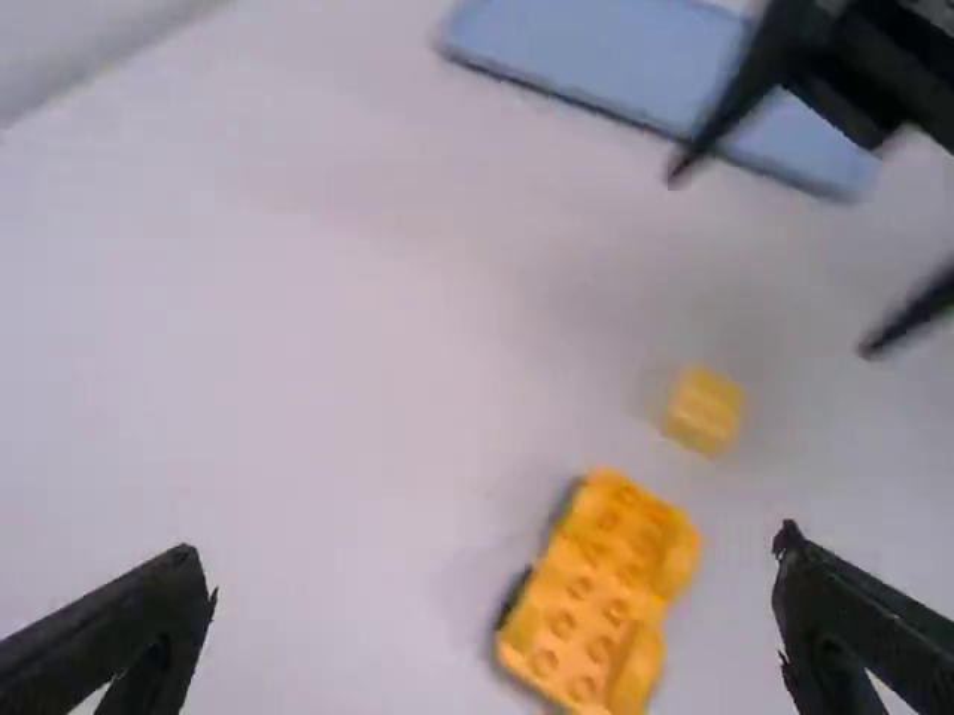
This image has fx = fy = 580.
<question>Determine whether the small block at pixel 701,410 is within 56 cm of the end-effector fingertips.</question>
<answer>yes</answer>
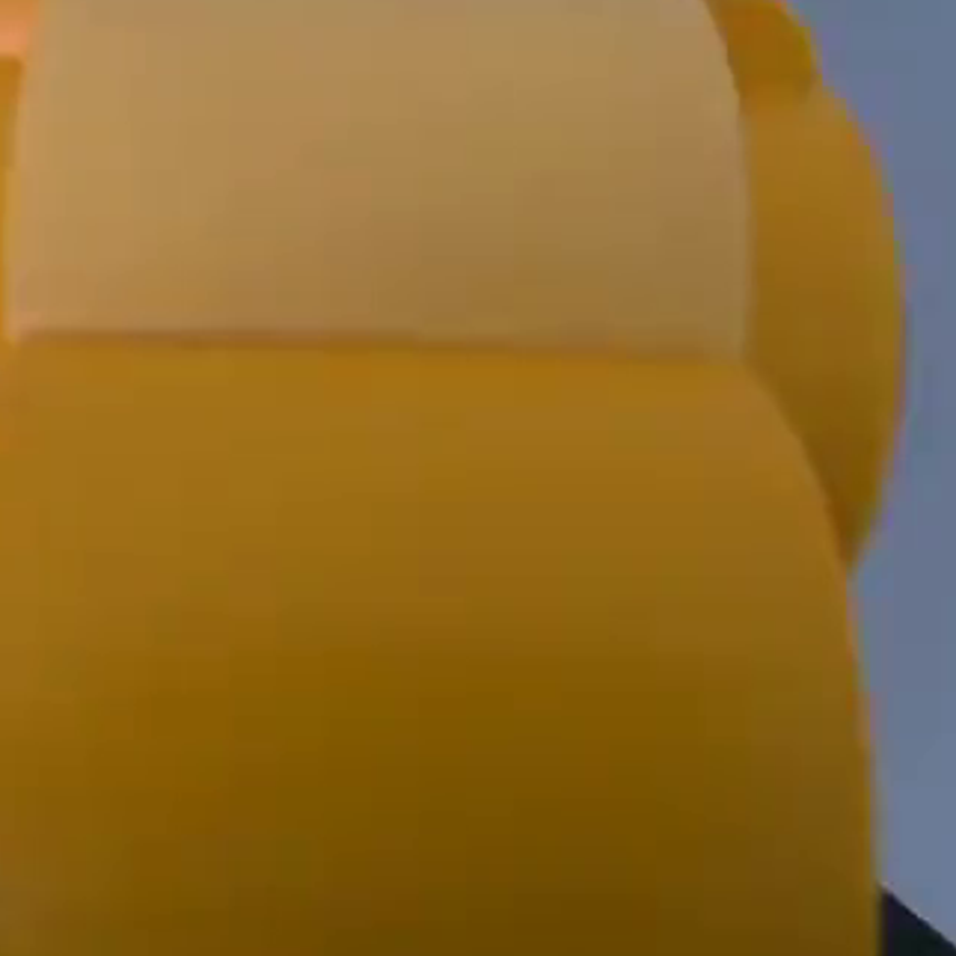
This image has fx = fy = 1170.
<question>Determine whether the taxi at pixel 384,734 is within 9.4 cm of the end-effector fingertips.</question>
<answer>yes</answer>
